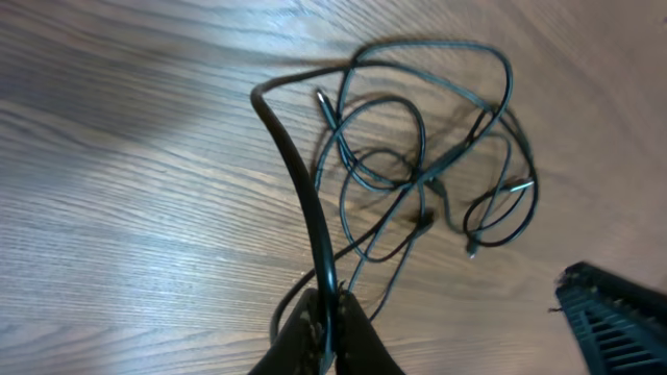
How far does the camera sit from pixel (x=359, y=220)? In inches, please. Roughly 12.8 inches.
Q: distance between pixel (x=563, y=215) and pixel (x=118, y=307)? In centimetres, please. Roughly 53.3 centimetres.
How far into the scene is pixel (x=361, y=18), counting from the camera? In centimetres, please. Roughly 23.9 centimetres.
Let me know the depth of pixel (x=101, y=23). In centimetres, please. Roughly 18.5 centimetres.
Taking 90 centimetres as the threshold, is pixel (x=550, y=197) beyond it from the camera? No.
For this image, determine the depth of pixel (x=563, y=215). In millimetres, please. Roughly 468 millimetres.
